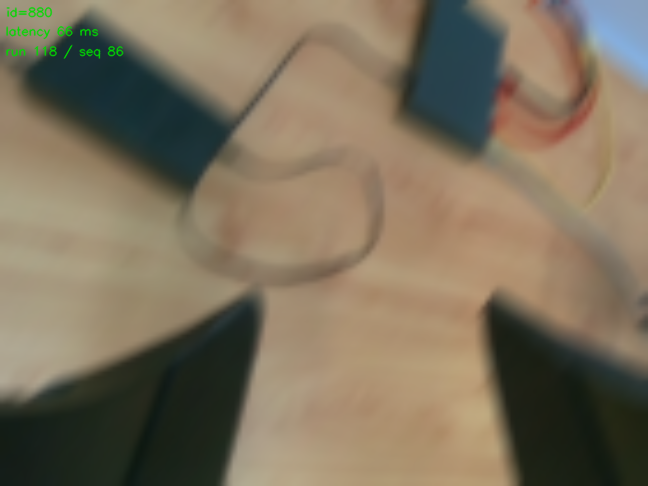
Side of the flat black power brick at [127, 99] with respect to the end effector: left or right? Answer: left
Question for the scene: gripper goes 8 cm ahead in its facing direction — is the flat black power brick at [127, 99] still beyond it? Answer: yes
